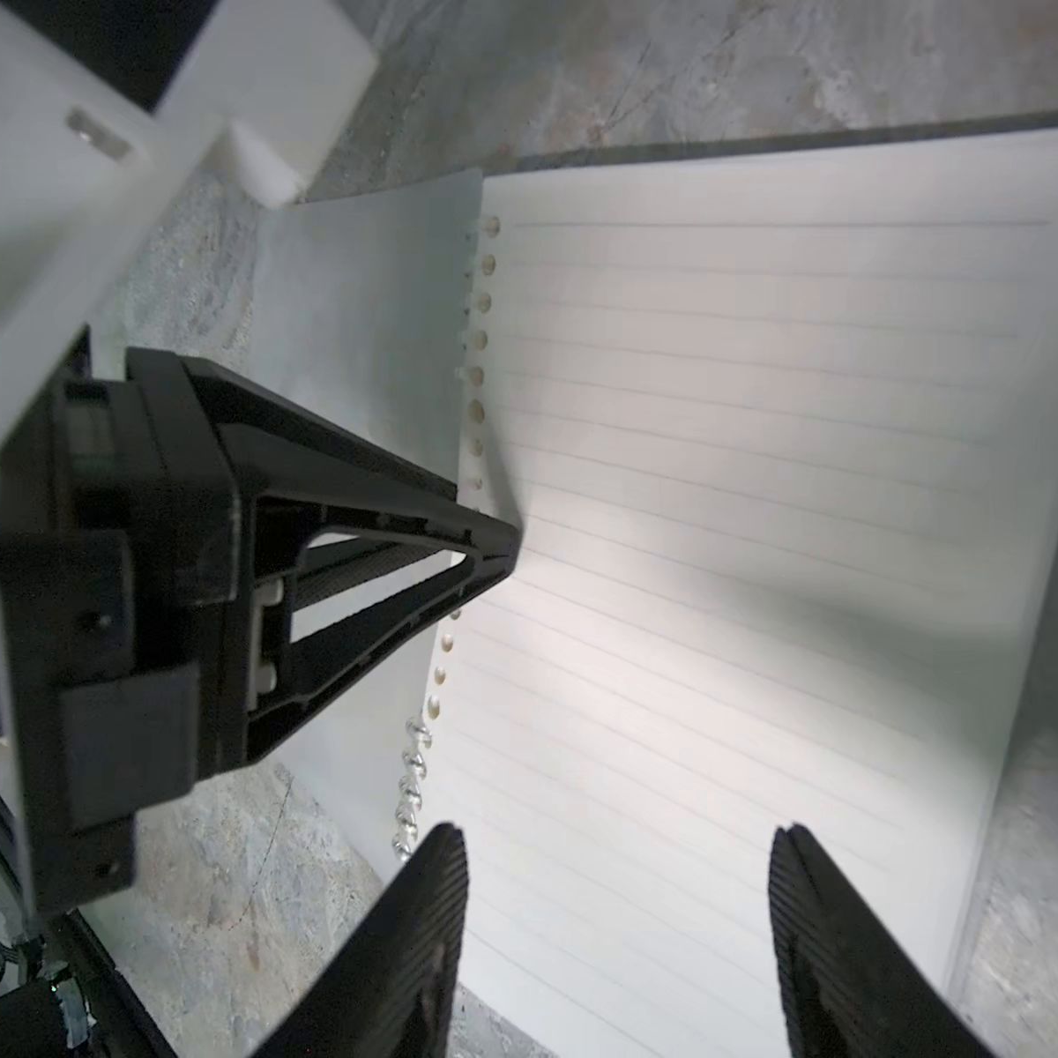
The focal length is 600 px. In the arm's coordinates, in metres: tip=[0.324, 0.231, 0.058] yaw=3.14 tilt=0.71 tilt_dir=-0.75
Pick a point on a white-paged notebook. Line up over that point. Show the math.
White-paged notebook: at (785, 350)
Spot straight below the gripper: (736, 749)
Offset right in the picture ≈ 0.012 m
Offset up in the picture ≈ 0.087 m
Picture right, in the arm's axes = (cos(yaw), sin(yaw)) = (cos(3.14), sin(3.14)) = (-1.000, 0.002)
Picture up, in the arm's axes = (-sin(yaw), cos(yaw)) = (-0.002, -1.000)
Move = offset right × picture right + offset up × picture up = 0.012 × (-1.000, 0.002) + 0.087 × (-0.002, -1.000) = (-0.012, -0.087) m
Target = tip + move = (0.324, 0.231) + (-0.012, -0.087) = (0.312, 0.144) m
Distance to move = √((-0.012)² + (-0.087)²) = 0.088 m
Lined up already (within 0.02 m)? 0.088 ≥ 0.02, so no
